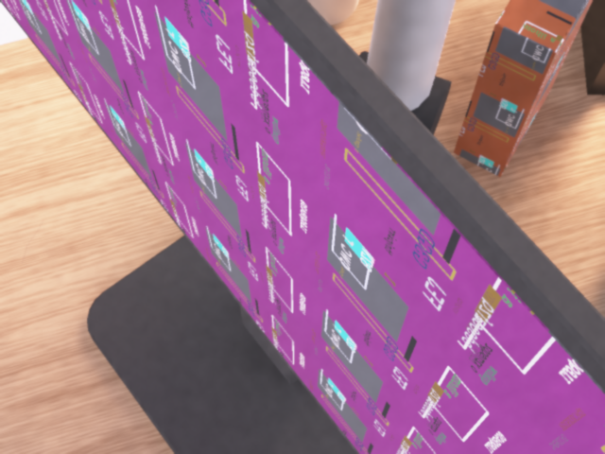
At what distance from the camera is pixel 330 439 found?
2.141 ft

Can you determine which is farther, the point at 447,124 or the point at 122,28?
the point at 447,124

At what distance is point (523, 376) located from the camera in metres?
0.242

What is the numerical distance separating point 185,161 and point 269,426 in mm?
273

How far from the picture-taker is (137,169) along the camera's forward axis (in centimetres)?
58.6

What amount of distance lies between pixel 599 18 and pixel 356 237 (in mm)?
523

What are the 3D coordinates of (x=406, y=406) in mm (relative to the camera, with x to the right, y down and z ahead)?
(40, 68, 367)

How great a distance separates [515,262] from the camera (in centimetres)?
20.8

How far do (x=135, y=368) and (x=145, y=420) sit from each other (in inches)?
1.43

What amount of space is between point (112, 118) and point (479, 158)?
304 mm

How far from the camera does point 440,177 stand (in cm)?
21.6

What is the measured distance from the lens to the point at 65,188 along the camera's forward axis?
73.4 centimetres

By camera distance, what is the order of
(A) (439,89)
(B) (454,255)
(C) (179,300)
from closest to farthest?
1. (B) (454,255)
2. (A) (439,89)
3. (C) (179,300)

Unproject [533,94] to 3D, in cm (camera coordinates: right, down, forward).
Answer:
(15.0, -8.6, 62.5)

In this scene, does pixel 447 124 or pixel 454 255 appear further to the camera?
pixel 447 124

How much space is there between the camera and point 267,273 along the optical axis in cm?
43.9

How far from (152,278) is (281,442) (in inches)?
5.91

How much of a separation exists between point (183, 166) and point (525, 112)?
0.286 m

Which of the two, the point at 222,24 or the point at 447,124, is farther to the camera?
the point at 447,124

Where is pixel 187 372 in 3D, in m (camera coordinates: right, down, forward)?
(-0.080, 0.101, 0.670)

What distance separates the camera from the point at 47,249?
71.5cm

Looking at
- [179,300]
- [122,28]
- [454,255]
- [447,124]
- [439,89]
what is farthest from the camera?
[447,124]

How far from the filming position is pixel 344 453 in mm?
649
